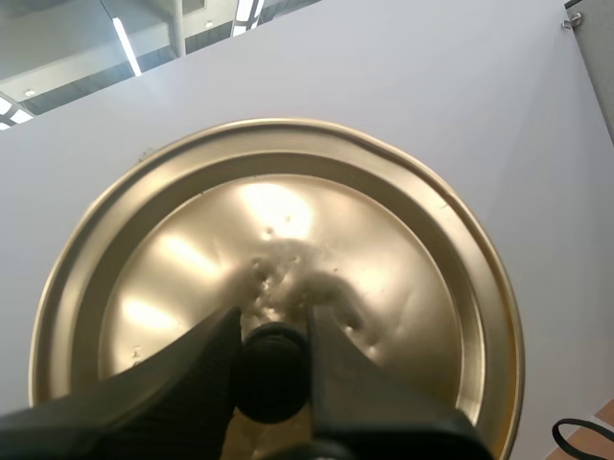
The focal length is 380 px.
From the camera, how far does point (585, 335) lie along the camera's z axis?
2.066ft

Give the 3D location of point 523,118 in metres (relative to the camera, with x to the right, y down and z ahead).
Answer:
(0.321, -0.170, 0.567)

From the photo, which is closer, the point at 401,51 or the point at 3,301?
the point at 3,301

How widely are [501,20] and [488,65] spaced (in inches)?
2.79

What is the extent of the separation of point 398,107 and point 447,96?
8.1cm

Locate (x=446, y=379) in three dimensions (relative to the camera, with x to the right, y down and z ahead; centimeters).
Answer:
(4.8, 5.5, 13.4)

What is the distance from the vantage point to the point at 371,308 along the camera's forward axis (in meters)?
0.137

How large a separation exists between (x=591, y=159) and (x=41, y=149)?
30.75 inches

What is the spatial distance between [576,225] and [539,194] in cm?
9.6

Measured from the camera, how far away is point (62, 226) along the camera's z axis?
398 millimetres

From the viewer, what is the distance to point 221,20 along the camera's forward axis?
46.0 cm

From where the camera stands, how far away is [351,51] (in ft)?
1.581

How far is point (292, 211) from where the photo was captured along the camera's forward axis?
5.59 inches

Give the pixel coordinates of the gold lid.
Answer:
(278, 287)

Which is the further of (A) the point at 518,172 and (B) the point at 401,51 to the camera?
(A) the point at 518,172

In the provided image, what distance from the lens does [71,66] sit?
0.422m

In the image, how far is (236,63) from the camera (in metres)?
0.441

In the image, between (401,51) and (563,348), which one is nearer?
(401,51)
